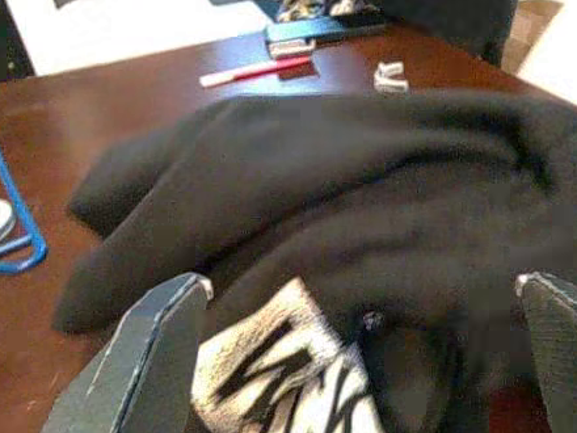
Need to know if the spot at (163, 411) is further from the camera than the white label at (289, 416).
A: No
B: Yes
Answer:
A
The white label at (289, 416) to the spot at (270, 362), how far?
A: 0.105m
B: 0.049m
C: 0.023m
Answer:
C
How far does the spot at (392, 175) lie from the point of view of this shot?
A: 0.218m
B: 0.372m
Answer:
A
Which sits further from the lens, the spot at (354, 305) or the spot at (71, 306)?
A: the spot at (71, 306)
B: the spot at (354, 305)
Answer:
A
